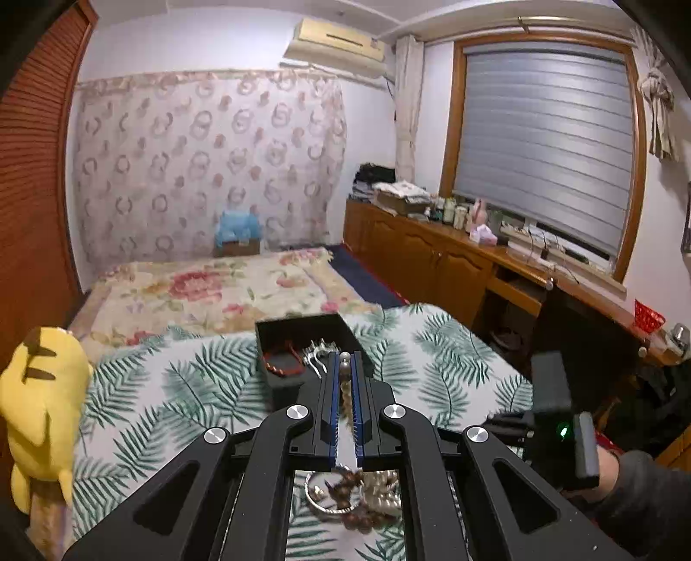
<question>Find the distance between the spot at x=524, y=116 and the camera.</question>
<answer>117.0 cm</answer>
<question>What's the z-distance of the spot at x=396, y=341 from the camera?</question>
<answer>44.7 cm</answer>
<question>which one closer to camera, the spot at x=183, y=433 or the spot at x=381, y=464?</question>
<answer>the spot at x=381, y=464</answer>
<question>Tell me which of the spot at x=405, y=242 and the spot at x=483, y=414 is more distant from the lens.</question>
<answer>the spot at x=405, y=242</answer>
<question>Say the depth of the spot at x=173, y=147.</question>
<answer>142.3 cm</answer>
<question>Compute the norm of the vector from the spot at x=381, y=464 to the spot at x=483, y=414.</question>
<answer>33.1 cm</answer>
<question>I want to know how far the spot at x=524, y=116 is from the spot at x=405, y=242.</question>
<answer>129.9 cm</answer>
